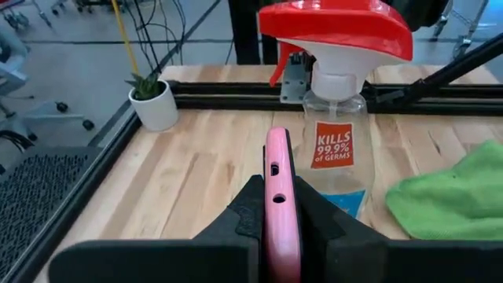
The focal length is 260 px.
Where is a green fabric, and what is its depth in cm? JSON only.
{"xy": [444, 203], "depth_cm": 33.0}
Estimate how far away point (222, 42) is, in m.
2.56
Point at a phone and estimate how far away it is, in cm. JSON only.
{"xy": [281, 232], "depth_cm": 7.0}
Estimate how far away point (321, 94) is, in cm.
17.6
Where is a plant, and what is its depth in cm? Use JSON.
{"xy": [145, 86], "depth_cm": 47.1}
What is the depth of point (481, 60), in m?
0.39
